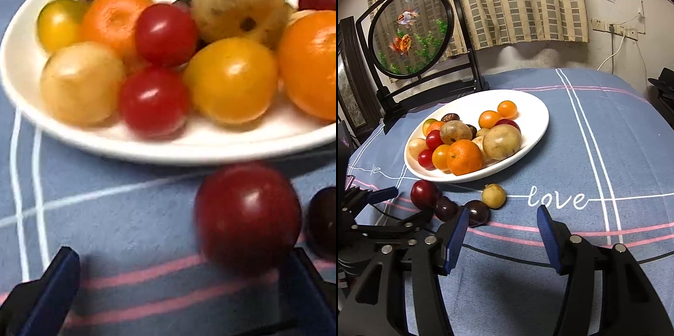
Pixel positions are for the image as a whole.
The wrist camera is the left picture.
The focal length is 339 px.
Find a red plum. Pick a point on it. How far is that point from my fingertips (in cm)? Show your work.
Where the fingertips would meet: at (179, 250), depth: about 13.1 cm
Red plum: at (247, 218), depth: about 9.9 cm
Forward = object depth - fingertip depth = 9.9 - 13.1 = -3.2 cm
Right of the fingertips: about 2.0 cm
Down from the fingertips: about -1.8 cm
Total distance = sqrt(forward^2 + right^2 + down^2) = sqrt((-3.2)^2 + 2.0^2 + (-1.8)^2) = 4.2 cm
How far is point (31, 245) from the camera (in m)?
0.134
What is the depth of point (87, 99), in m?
0.131
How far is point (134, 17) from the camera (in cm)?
15.0
